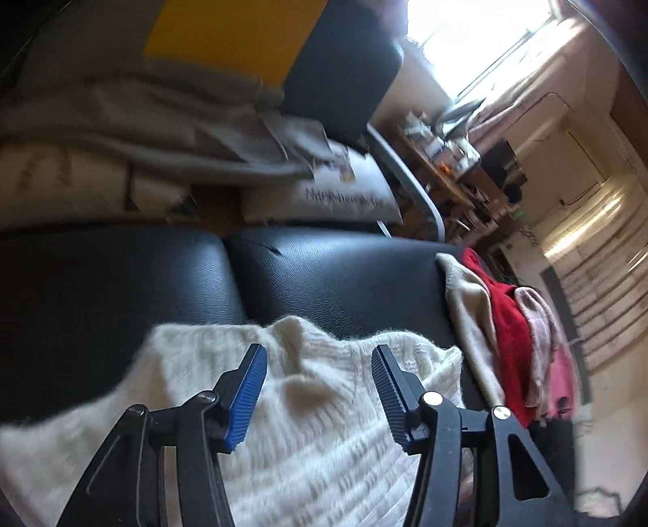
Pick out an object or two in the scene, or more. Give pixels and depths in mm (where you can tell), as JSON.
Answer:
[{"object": "lettered pillow", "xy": [340, 199], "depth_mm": 568}, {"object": "black leather seat", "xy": [332, 276], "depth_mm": 261}, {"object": "cluttered shelf", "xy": [453, 161], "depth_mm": 1143}, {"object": "cream cable-knit sweater", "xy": [307, 410]}]

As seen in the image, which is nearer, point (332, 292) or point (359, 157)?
point (332, 292)

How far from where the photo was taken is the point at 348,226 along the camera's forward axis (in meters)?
0.602

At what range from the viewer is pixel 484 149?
1.261m

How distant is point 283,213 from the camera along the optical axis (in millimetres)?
474

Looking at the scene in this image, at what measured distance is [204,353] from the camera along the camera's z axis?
144 millimetres

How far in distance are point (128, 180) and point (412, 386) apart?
1.375 feet

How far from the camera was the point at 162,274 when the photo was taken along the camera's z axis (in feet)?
0.532

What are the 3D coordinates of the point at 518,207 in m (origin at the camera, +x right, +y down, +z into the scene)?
(2.357, -0.857, 2.155)

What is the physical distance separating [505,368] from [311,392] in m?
0.410

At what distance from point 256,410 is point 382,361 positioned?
8.7 cm

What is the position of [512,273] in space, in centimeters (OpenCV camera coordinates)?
(230.8, -7.3, 231.6)

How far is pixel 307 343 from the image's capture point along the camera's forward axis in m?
0.179

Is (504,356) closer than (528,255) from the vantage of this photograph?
Yes

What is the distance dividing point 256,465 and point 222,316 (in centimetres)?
11.0

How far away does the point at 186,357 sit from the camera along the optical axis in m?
0.137

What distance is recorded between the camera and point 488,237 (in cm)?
232.0

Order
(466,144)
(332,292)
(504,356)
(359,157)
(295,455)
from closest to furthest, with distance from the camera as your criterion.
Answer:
(295,455) < (332,292) < (504,356) < (359,157) < (466,144)
